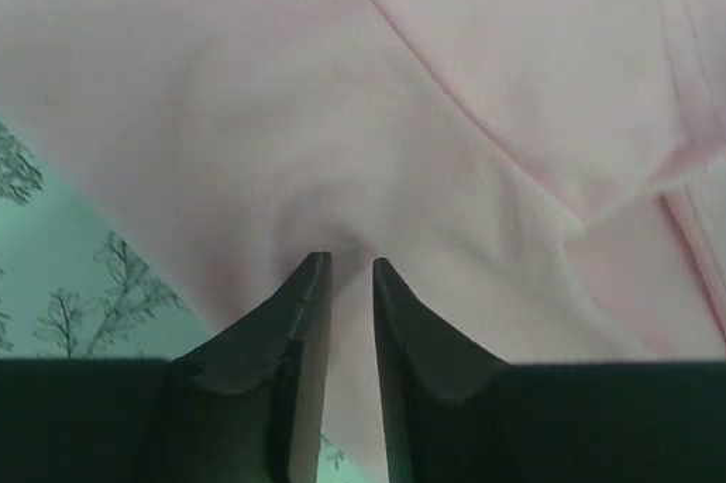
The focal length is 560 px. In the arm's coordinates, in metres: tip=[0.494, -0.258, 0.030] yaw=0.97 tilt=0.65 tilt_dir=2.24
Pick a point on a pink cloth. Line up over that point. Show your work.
Pink cloth: at (478, 75)
Going straight down, the gripper lands at: (341, 256)
Offset right in the image ≈ 0.038 m
Offset up in the image ≈ 0.050 m
Image right, in the arm's axes = (cos(yaw), sin(yaw)) = (cos(0.97), sin(0.97)) = (0.565, 0.825)
Image up, in the arm's axes = (-sin(yaw), cos(yaw)) = (-0.825, 0.565)
Move = offset right × image right + offset up × image up = 0.038 × (0.565, 0.825) + 0.050 × (-0.825, 0.565) = (-0.020, 0.060) m
Goal = tip + move = (0.494, -0.258) + (-0.020, 0.060) = (0.474, -0.198) m
Distance to move = √((-0.020)² + 0.060²) = 0.063 m
Lined up before moving (within 0.02 m)? 0.063 ≥ 0.02, so no
